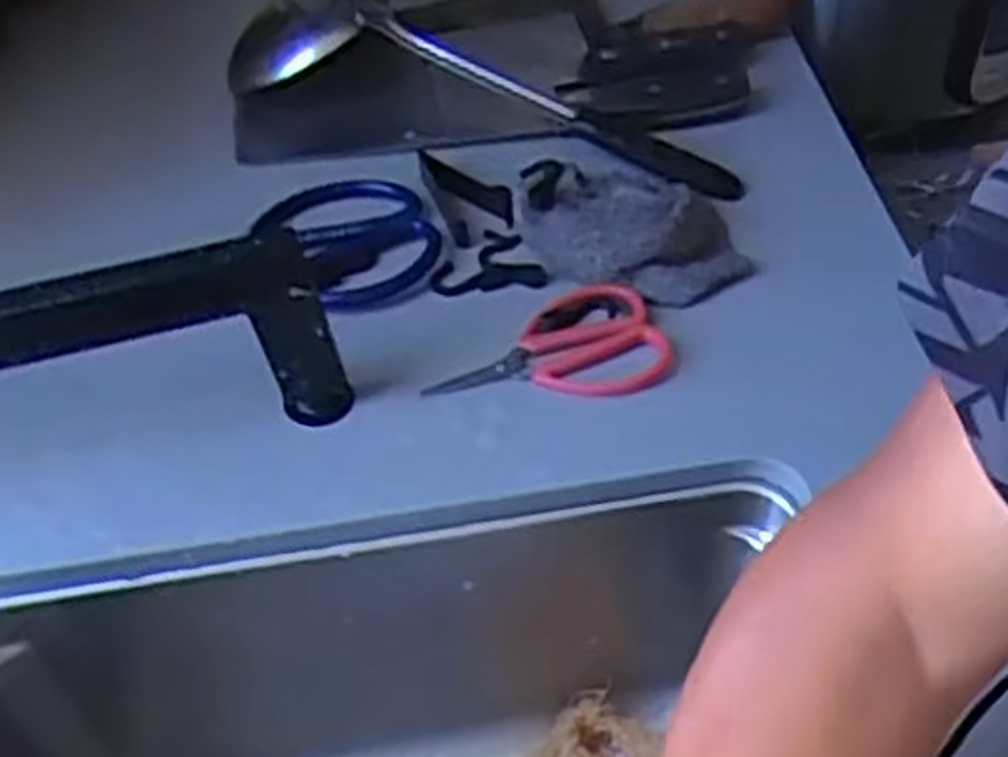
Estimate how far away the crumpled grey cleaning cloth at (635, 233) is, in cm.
66.2
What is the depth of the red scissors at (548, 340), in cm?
61.9
